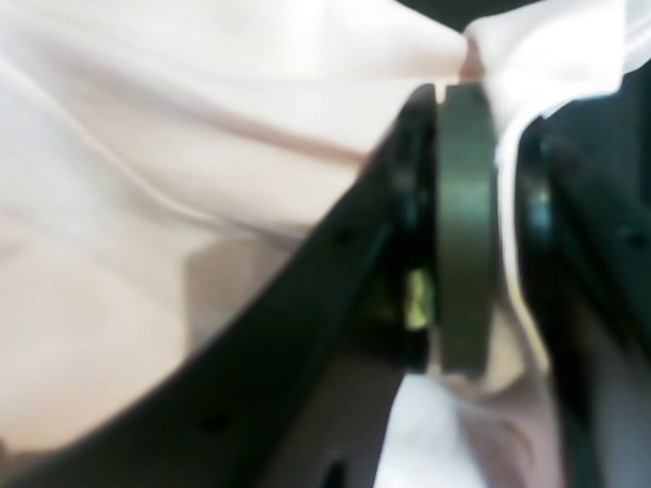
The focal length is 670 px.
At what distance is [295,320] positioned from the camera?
74 millimetres

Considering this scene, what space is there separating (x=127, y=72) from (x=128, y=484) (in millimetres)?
150

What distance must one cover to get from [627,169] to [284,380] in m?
0.21

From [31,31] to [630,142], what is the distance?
0.630 ft

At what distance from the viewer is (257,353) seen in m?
0.07

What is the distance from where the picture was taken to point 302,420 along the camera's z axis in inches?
2.53

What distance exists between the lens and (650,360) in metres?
0.06

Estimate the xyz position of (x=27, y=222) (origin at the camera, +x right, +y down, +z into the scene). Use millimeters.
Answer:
(-77, -7, 202)

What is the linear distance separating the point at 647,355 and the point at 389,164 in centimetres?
4.8

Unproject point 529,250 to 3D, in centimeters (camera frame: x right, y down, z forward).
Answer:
(2.9, 0.1, 9.2)

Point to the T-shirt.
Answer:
(9, 113)

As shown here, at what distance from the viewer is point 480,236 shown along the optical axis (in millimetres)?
92

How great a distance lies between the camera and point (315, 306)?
7.5 centimetres

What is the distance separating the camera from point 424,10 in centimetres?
22.2

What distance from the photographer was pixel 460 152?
9.4cm
